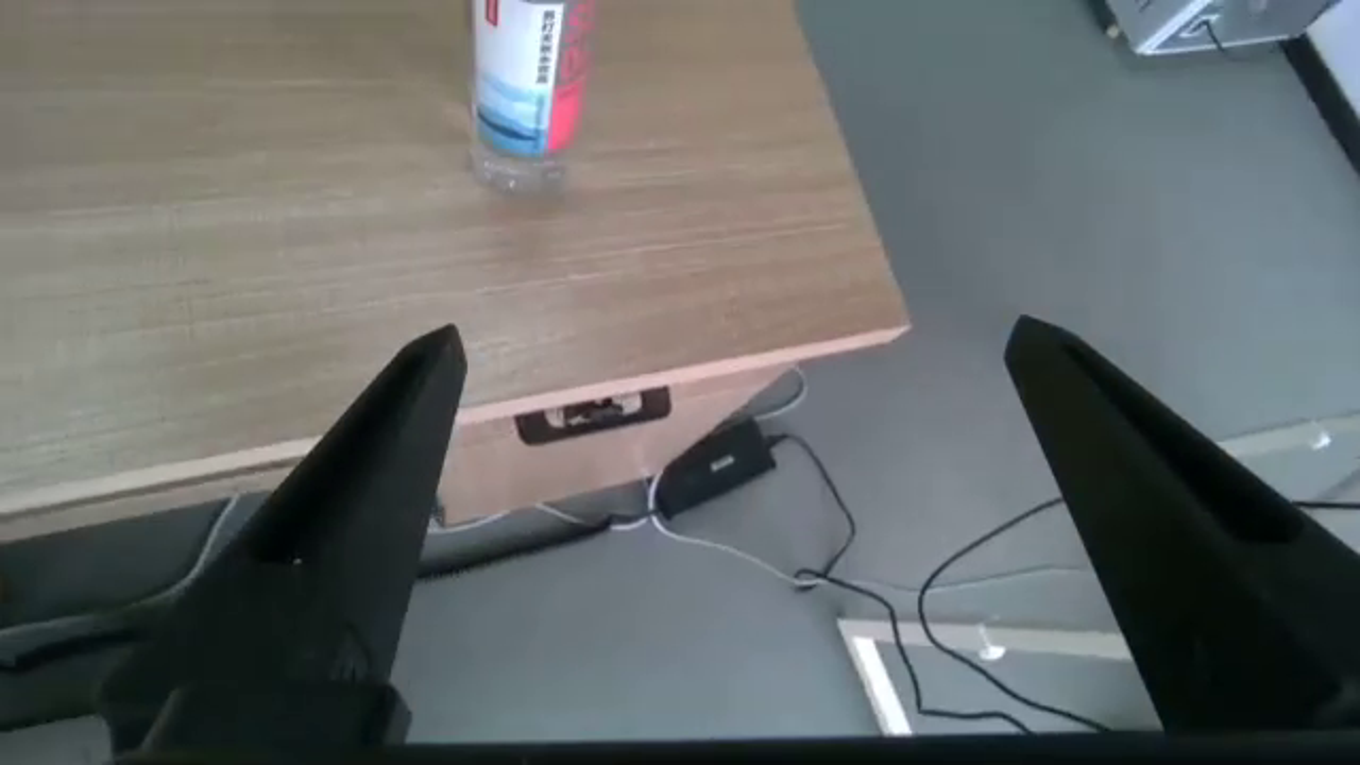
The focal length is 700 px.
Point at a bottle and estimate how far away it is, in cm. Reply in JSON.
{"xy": [532, 32], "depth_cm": 28.4}
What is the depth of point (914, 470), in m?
1.352
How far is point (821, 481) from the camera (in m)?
1.270
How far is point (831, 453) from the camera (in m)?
1.309
